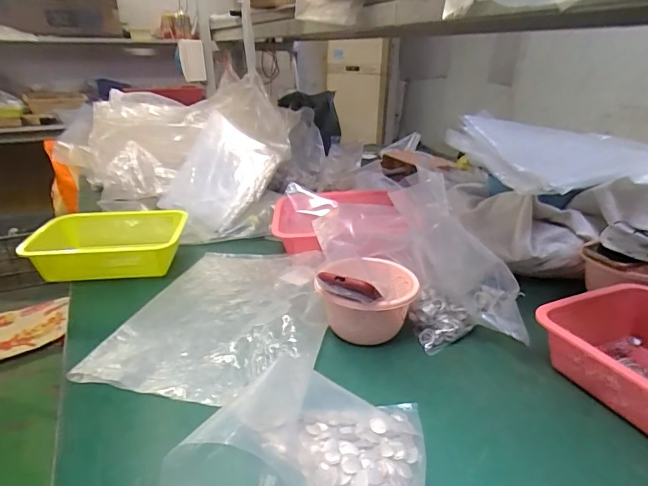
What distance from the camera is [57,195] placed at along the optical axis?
158.6cm

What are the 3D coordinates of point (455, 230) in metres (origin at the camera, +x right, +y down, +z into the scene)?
(0.236, -0.022, 0.785)

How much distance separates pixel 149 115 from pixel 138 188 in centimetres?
29.8

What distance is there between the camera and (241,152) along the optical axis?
1.01 metres

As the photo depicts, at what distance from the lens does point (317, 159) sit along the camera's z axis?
1.23 m

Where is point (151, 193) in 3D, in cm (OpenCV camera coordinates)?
(-41.6, -11.9, 105.9)

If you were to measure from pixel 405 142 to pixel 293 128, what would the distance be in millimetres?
737

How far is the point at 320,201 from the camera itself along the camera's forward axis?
1.02 m

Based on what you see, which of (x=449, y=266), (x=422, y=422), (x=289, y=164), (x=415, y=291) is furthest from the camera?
(x=289, y=164)

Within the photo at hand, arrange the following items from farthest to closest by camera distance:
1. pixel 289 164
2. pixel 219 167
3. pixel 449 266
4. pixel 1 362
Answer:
pixel 1 362, pixel 289 164, pixel 219 167, pixel 449 266

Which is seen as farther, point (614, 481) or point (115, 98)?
point (115, 98)

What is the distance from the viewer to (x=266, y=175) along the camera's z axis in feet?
3.32

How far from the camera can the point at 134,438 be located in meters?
0.48

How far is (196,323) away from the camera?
2.254 feet

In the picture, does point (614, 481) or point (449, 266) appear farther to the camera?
point (449, 266)

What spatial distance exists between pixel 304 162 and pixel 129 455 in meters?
0.90

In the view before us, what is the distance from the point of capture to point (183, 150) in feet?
3.64

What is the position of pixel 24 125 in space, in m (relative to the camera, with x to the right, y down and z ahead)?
(-1.644, -0.645, 2.405)

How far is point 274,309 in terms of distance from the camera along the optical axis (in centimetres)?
71.0

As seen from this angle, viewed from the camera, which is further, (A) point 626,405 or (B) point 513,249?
(B) point 513,249

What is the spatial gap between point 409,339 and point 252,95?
0.76m

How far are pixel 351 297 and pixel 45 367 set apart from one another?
1603mm

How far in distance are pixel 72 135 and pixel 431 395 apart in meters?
1.25
